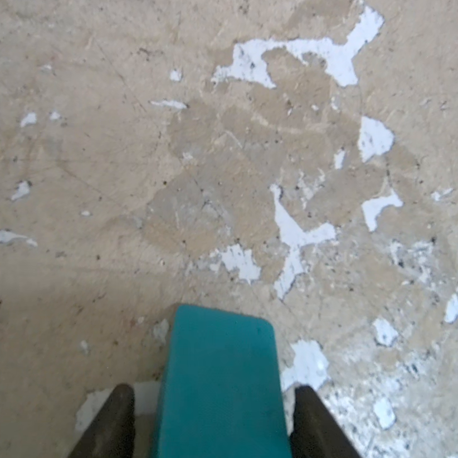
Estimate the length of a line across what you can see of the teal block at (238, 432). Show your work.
Actual size ≈ 2.9 cm
Edges: (156, 418), (288, 442)
Size in pixels = √((288 - 156)² + (442 - 418)²) = 134 px
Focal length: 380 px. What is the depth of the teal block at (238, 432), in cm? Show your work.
Distance from the camera = focal length · actual size / size in pixels = 380 · 2.9 / 134 = 8.2 cm
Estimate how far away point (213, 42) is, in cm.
12.6
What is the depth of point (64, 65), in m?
0.12
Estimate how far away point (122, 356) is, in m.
0.10
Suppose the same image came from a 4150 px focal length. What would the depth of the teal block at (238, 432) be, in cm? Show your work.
Distance from the camera = focal length · actual size / size in pixels = 4150 · 2.9 / 134 = 89.8 cm
